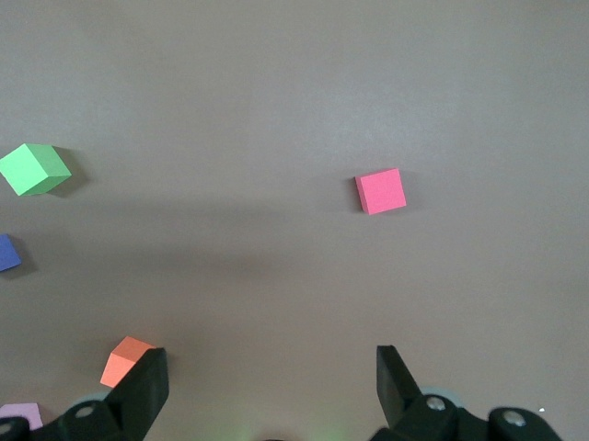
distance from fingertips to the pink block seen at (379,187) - 428 millimeters
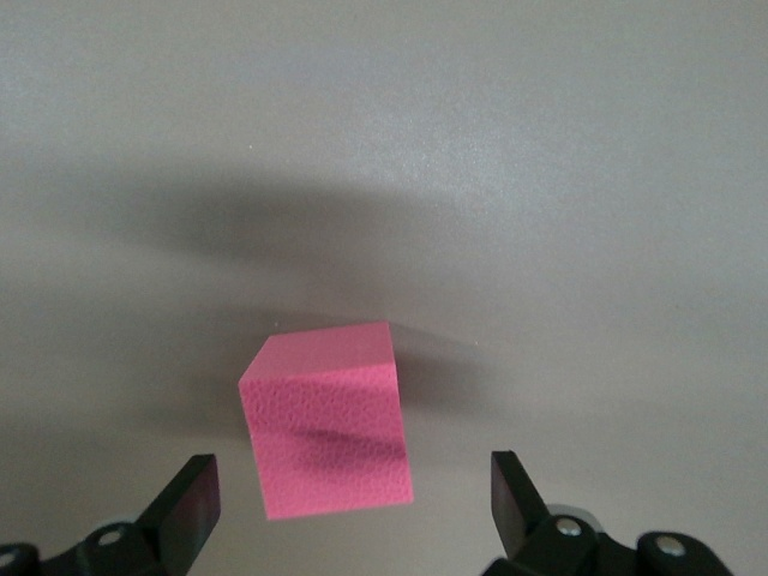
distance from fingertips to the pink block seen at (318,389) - 29 millimeters
